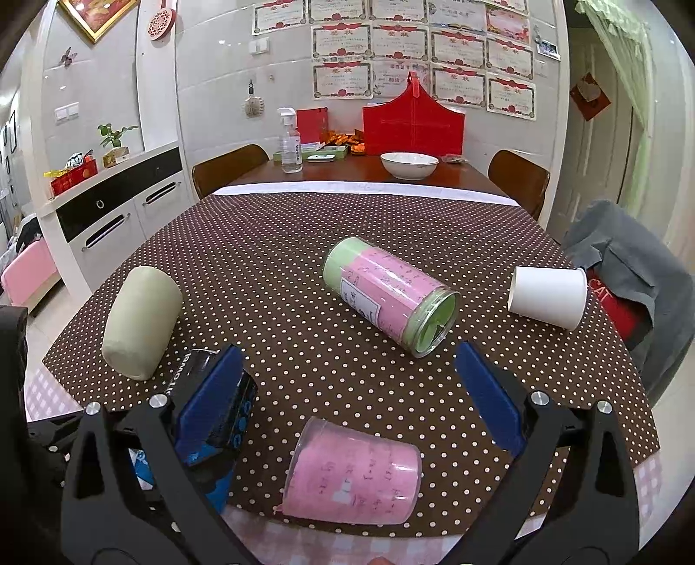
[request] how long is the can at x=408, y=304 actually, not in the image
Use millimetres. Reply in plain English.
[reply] End to end, the can at x=408, y=304 spans about 147 mm.
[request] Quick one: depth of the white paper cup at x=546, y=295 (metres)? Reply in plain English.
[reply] The distance between the lens and the white paper cup at x=546, y=295 is 0.233 m.
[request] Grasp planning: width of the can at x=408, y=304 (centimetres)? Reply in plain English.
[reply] The width of the can at x=408, y=304 is 6.4 cm.
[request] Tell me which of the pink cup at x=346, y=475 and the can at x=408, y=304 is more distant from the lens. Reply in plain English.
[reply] Comparing how far the pink cup at x=346, y=475 and the can at x=408, y=304 are from the camera, the farther is the can.
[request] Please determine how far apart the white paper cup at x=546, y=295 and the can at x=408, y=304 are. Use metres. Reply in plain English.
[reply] The straight-line distance between the white paper cup at x=546, y=295 and the can at x=408, y=304 is 0.166 m.
